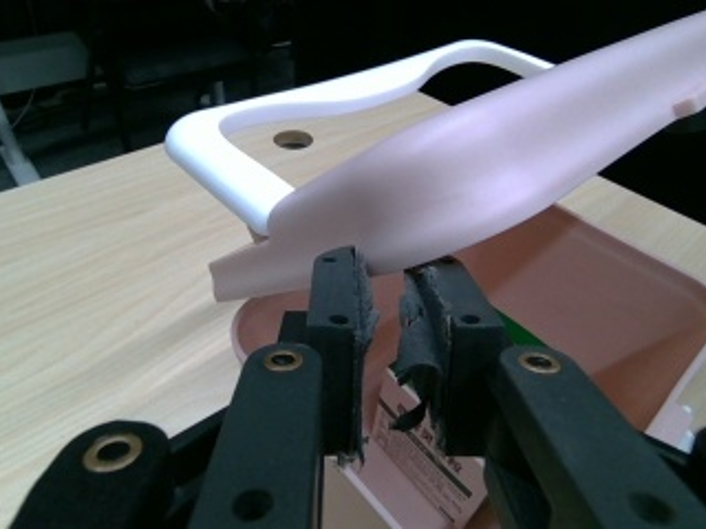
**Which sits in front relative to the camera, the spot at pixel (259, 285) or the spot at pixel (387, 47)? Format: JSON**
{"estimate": "spot at pixel (259, 285)"}

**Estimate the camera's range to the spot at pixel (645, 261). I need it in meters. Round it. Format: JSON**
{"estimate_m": 0.3}

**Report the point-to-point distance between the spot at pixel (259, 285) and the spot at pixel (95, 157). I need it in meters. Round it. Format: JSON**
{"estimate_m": 1.8}

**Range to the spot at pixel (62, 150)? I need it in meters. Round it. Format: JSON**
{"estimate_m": 1.7}

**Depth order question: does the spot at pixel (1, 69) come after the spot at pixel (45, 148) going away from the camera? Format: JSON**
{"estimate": false}

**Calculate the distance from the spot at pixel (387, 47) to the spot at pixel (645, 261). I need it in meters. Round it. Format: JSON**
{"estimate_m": 1.1}

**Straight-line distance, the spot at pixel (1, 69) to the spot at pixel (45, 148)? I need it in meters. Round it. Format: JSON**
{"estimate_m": 0.3}

